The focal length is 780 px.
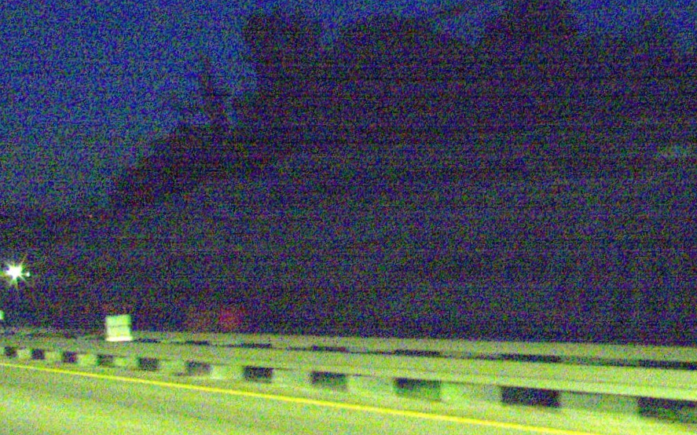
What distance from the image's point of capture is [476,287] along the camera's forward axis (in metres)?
65.0

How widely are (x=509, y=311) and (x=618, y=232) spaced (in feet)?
35.7

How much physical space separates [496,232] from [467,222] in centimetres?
301

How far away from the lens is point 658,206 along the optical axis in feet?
179

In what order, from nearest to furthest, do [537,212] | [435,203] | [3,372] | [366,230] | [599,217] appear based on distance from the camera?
[3,372] < [599,217] < [537,212] < [435,203] < [366,230]

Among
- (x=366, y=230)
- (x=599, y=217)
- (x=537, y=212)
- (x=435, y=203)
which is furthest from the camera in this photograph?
(x=366, y=230)

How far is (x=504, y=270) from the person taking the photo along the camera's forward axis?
63.4m

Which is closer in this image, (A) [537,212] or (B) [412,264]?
(A) [537,212]

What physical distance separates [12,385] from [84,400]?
3708mm

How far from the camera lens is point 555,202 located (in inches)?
2391

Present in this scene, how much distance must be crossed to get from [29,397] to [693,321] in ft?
153

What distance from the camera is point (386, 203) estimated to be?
258 feet

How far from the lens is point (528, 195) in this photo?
6292cm

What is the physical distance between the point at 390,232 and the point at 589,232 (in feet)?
72.8

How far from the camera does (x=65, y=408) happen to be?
12.1 meters

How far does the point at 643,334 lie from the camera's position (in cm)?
5333

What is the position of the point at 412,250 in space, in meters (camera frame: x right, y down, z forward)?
(6.15, 2.92, 72.78)

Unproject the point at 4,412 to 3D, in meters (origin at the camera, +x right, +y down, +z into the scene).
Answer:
(-4.85, 2.74, 11.66)

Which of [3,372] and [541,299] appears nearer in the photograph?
[3,372]

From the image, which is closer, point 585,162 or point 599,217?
point 599,217

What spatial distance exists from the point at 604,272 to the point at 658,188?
7.02 meters

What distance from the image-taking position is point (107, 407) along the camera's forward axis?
39.6 ft

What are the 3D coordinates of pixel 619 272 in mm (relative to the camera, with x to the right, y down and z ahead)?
(20013, 3815, 55807)
